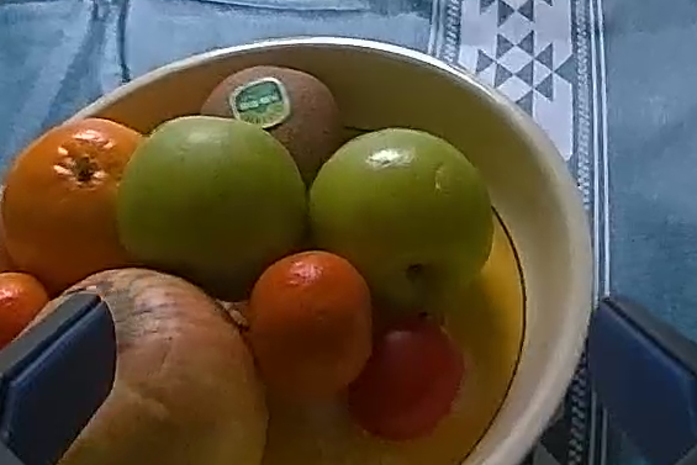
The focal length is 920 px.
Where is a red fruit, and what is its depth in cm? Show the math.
Location: (411, 378)
Edge pixels: (381, 436), (437, 325)
Apparent size = sqrt((437 - 381)^2 + (436 - 325)^2) = 124 px
Real size: about 3.5 cm
Distance = focal length * real size / apparent size = 920 * 3.5 / 124 = 26.0 cm
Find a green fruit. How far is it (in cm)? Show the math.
Location: (212, 199)
Edge pixels: (127, 166), (303, 238)
Apparent size = sqrt((303 - 127)^2 + (238 - 166)^2) = 190 px
Real size: about 5.4 cm
Distance = focal length * real size / apparent size = 920 * 5.4 / 190 = 26.1 cm
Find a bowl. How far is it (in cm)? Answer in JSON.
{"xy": [384, 88], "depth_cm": 32.2}
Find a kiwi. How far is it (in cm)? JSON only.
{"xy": [316, 121], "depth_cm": 30.2}
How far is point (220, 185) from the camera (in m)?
0.247
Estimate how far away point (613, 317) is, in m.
0.124
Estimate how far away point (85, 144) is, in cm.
28.3
